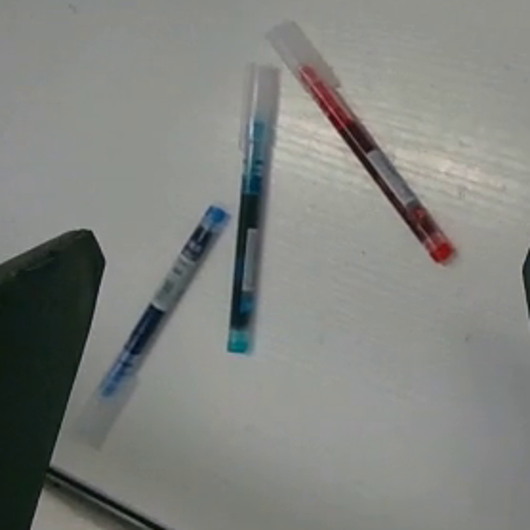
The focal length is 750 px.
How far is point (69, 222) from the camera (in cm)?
40.6
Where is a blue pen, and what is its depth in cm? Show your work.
Pixel: (98, 418)
Edge pixels: (88, 436), (217, 206)
Apparent size = sqrt((217 - 88)^2 + (436 - 206)^2) = 264 px
Real size: about 13.9 cm
Depth = focal length * real size / apparent size = 750 * 13.9 / 264 = 39.5 cm
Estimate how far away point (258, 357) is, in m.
0.35
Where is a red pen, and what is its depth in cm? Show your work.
Pixel: (288, 39)
Edge pixels: (277, 25), (451, 257)
Apparent size = sqrt((451 - 277)^2 + (257 - 25)^2) = 290 px
Real size: about 14.3 cm
Depth = focal length * real size / apparent size = 750 * 14.3 / 290 = 37.0 cm
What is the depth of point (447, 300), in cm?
32.6
